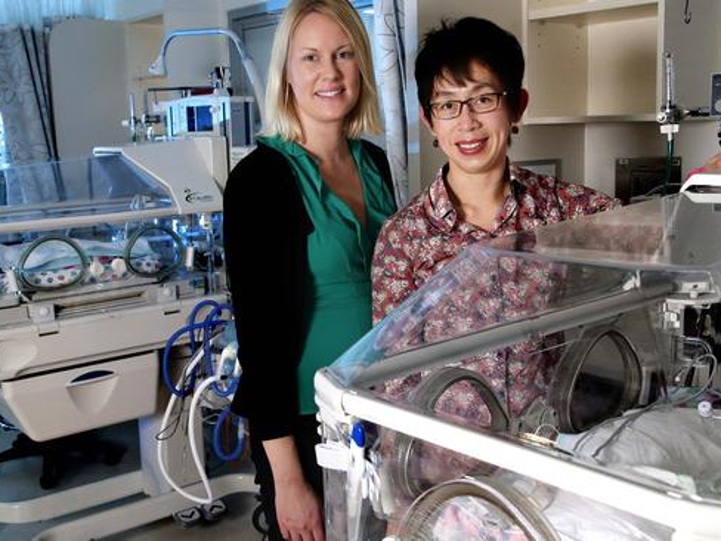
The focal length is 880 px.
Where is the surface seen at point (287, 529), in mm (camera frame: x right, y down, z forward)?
(-117, 416, 1417)

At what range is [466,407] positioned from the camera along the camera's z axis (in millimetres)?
969

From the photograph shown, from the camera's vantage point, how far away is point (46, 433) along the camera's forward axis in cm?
240

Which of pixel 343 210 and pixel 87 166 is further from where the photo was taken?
pixel 87 166

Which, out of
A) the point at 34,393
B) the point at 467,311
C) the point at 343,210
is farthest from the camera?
the point at 34,393

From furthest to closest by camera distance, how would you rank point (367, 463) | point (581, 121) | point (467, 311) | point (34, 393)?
point (581, 121)
point (34, 393)
point (467, 311)
point (367, 463)

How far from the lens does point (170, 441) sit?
271 centimetres

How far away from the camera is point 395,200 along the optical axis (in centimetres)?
163

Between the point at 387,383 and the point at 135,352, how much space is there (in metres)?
1.69

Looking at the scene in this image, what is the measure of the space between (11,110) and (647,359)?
4.22 meters

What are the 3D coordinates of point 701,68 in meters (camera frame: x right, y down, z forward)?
(0.97, -0.57, 2.50)

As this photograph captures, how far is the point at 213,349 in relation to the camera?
2.50 m

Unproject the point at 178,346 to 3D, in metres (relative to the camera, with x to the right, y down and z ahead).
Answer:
(-0.54, 0.22, 2.60)

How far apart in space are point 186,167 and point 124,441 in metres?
1.49

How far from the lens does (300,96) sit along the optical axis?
1.46 m

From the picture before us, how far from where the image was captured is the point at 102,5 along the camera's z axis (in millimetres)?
4985

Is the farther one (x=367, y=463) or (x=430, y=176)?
(x=430, y=176)

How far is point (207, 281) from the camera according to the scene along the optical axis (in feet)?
8.79

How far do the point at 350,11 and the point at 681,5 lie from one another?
4.42ft

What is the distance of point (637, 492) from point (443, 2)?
208 cm

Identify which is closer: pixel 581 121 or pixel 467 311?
pixel 467 311

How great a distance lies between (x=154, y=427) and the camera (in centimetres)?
271

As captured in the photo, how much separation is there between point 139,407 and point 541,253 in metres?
1.78
